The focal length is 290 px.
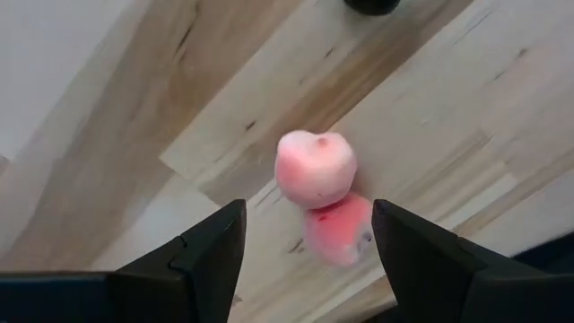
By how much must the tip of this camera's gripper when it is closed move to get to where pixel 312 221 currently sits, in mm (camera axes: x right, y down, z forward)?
(0, 5, 13)

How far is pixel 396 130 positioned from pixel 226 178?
79 mm

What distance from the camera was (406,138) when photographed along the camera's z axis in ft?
0.42

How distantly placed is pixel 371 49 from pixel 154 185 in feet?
0.36

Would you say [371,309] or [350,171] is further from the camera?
[371,309]

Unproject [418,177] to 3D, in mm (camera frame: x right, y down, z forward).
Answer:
(61, 6, 137)

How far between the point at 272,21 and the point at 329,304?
0.15m

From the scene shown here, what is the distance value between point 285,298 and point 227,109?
0.11 meters

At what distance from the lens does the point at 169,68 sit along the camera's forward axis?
0.11 metres

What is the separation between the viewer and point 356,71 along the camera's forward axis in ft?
0.38

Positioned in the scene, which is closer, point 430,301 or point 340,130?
point 430,301

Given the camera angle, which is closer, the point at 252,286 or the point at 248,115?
the point at 248,115

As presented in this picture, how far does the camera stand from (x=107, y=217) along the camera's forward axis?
5.47 inches

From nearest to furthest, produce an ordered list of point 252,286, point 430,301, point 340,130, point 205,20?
point 430,301 < point 205,20 < point 340,130 < point 252,286

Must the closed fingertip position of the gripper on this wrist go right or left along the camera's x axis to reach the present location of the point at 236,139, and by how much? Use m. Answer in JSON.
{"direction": "left", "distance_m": 0.033}

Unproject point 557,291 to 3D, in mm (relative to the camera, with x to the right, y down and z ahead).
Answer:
(39, 19, 42)

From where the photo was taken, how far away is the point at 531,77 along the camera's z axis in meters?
0.12

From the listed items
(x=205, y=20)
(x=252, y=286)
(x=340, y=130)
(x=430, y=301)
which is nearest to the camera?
(x=430, y=301)

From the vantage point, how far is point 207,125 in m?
0.12

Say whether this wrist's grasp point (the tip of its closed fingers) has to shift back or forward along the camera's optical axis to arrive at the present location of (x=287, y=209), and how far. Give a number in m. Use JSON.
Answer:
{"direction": "forward", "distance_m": 0.032}

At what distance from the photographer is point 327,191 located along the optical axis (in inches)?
4.24

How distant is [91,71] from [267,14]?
72 millimetres

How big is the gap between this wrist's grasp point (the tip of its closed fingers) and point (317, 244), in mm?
20

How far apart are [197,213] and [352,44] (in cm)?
10.3

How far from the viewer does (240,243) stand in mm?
95

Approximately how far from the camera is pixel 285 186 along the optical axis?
112mm

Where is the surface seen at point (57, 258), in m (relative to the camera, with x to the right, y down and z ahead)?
(-0.119, 0.049, 0.148)
